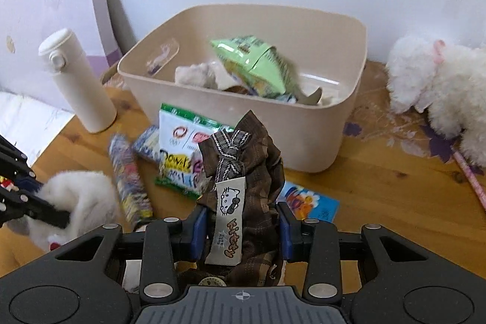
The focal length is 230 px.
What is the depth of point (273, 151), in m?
0.130
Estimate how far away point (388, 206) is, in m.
0.208
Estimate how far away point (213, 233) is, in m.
0.108
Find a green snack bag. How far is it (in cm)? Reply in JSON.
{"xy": [255, 64], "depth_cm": 29.9}
